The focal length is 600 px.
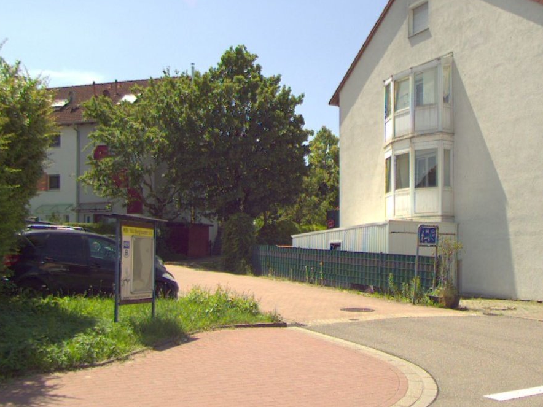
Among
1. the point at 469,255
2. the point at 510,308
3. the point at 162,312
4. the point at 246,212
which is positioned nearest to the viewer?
the point at 162,312

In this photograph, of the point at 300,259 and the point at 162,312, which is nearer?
the point at 162,312

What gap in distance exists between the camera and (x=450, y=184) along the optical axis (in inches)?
822

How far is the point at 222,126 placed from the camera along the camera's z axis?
95.3 feet

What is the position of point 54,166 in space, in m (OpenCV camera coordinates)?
(-14.13, -2.31, 40.03)

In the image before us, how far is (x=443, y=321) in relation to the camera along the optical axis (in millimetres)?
11646

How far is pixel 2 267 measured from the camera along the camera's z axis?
393 inches

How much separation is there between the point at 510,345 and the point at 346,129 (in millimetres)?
17786

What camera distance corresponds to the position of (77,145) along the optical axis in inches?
1567

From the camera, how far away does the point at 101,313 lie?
31.6 feet

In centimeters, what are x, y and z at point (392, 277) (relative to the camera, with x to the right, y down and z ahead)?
(361, 212, 1789)

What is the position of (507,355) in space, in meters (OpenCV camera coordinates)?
(3.39, 2.11, 8.51)

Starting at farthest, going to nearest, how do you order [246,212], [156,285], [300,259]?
[246,212] → [300,259] → [156,285]

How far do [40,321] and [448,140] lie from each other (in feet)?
52.0

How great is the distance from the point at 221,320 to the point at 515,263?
11.3 metres

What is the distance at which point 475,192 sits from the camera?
19841mm

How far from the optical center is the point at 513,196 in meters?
18.5

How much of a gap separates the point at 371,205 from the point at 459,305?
9.62 metres

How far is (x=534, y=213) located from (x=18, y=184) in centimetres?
1435

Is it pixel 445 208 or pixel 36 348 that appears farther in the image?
pixel 445 208

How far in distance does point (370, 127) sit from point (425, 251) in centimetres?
917

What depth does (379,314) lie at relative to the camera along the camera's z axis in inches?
483

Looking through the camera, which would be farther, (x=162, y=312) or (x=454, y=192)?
(x=454, y=192)
